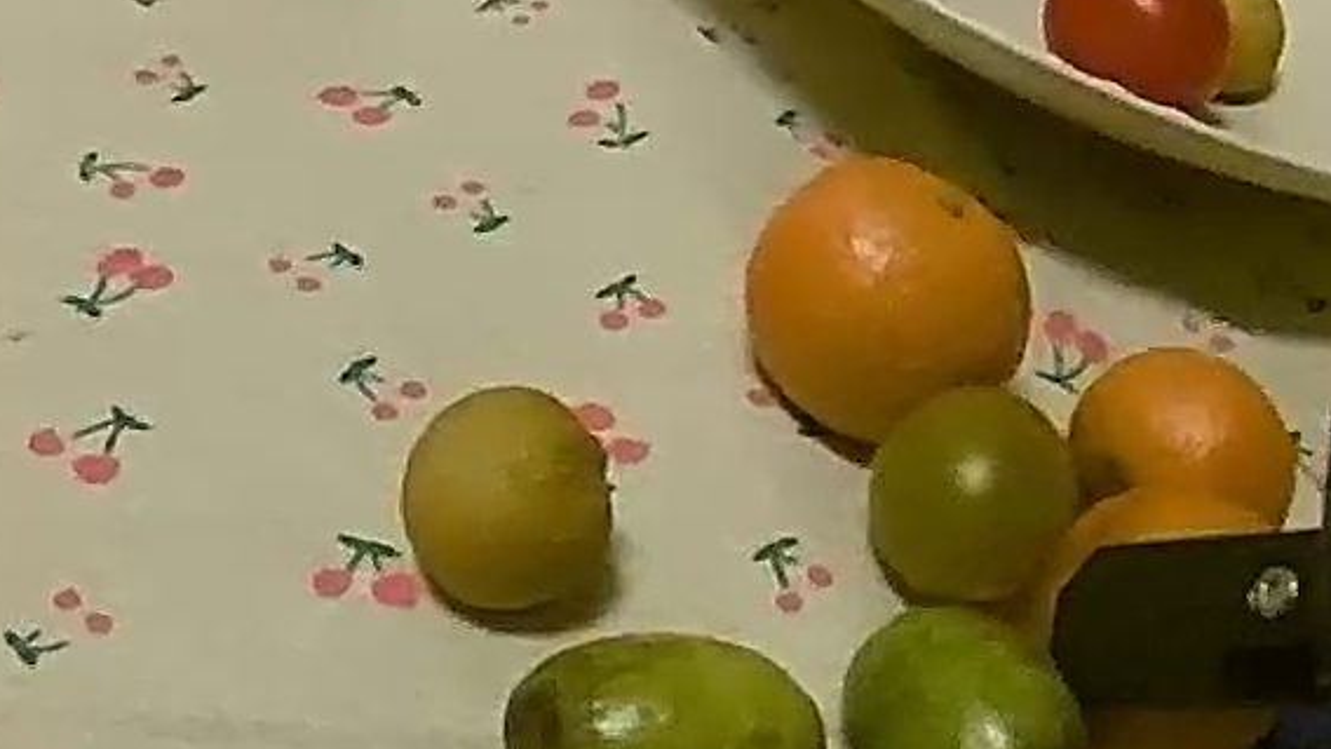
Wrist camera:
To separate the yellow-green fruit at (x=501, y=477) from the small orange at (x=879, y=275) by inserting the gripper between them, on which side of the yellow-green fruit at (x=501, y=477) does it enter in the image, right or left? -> right
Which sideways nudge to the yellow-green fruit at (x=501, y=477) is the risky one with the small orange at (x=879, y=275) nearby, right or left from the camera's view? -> right
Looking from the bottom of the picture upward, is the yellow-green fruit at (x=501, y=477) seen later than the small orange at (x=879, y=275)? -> no
